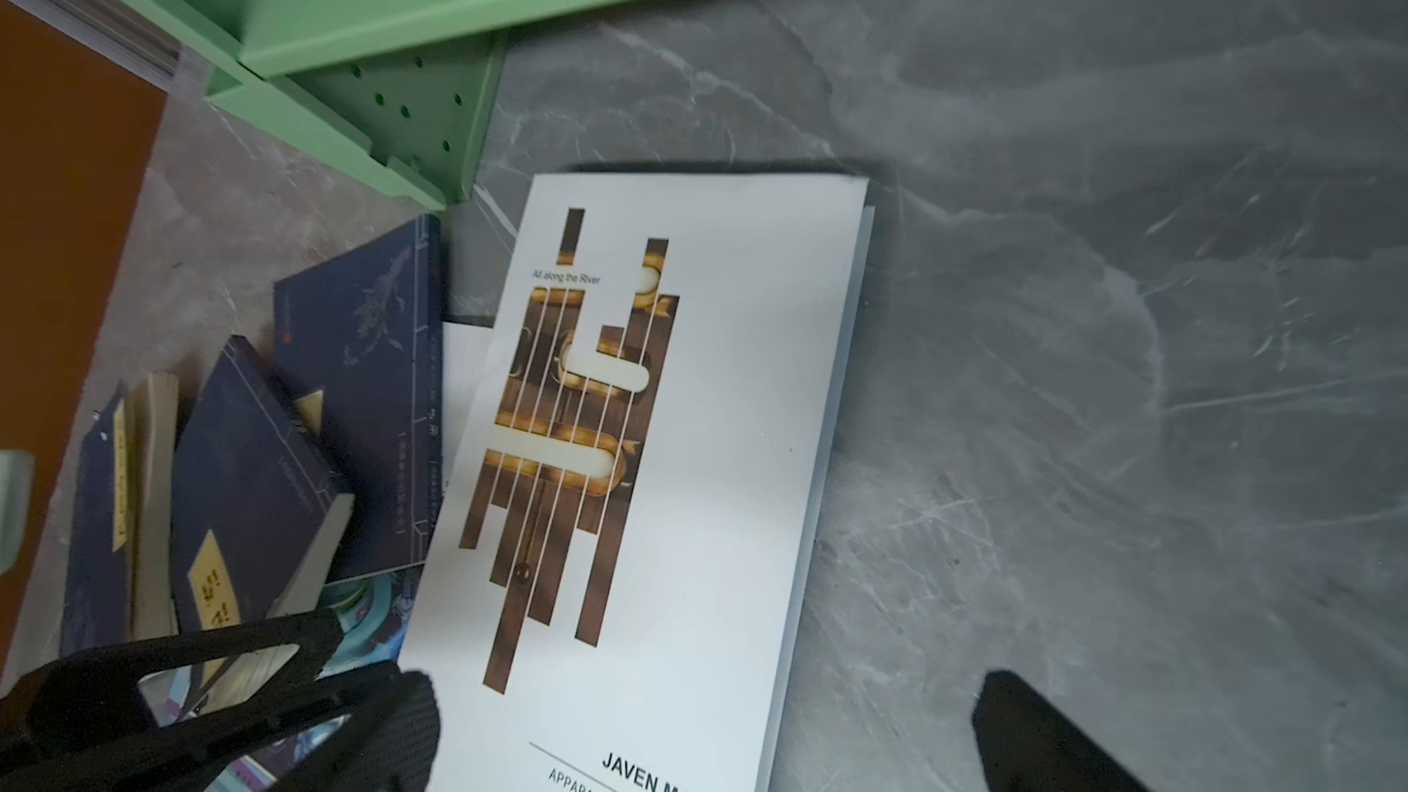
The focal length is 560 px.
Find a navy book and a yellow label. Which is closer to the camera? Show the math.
Navy book: at (356, 328), depth ≈ 32.9 cm
Yellow label: at (121, 441), depth ≈ 37.9 cm
Comparison: 32.9 < 37.9
Closer to the camera: navy book
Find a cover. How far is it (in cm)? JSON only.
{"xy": [603, 622], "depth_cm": 22.2}
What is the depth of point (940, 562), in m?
0.204
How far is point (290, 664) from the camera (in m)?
0.227
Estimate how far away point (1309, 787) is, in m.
0.158
